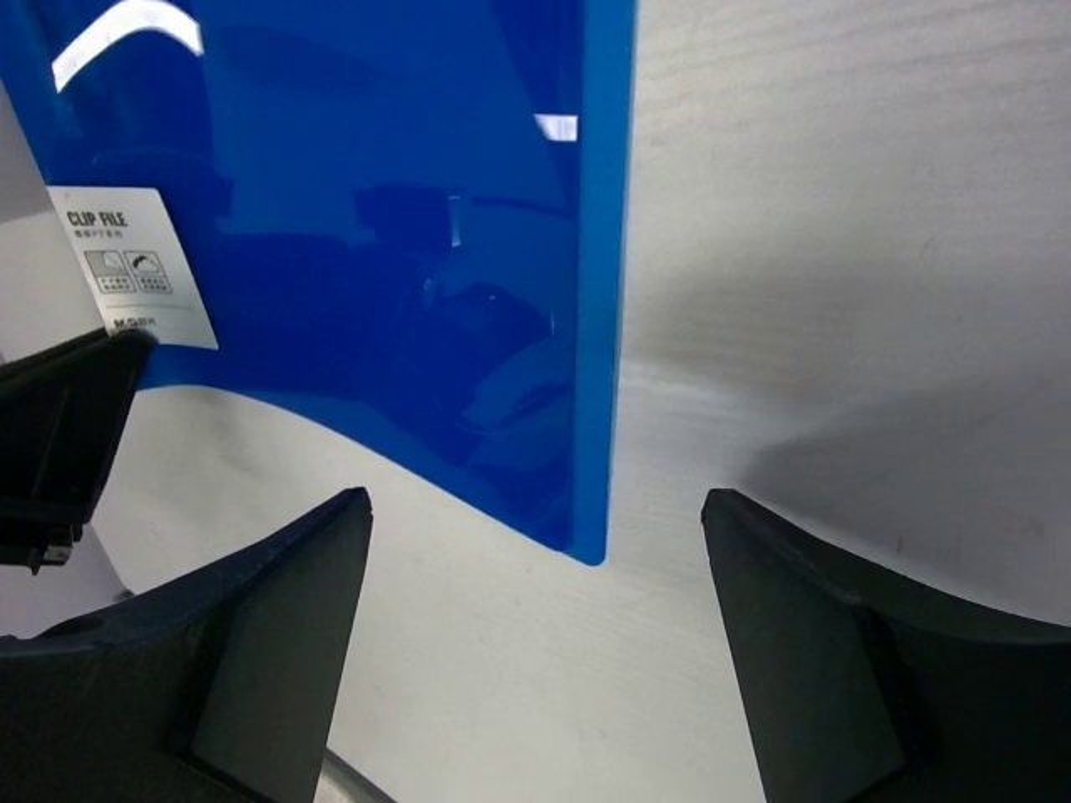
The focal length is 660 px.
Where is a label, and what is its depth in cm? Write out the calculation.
Position in the image: (121, 233)
Edges: (101, 187), (167, 343)
Apparent size = √((167 - 101)² + (343 - 187)²) = 169 px
True size ≈ 6.7 cm
Depth = focal length × true size / apparent size = 660 × 6.7 / 169 = 26.2 cm
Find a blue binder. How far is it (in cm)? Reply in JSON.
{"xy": [389, 179], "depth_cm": 18.5}
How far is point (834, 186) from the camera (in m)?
0.115
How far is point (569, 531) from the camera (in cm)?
20.1
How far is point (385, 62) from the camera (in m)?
0.167
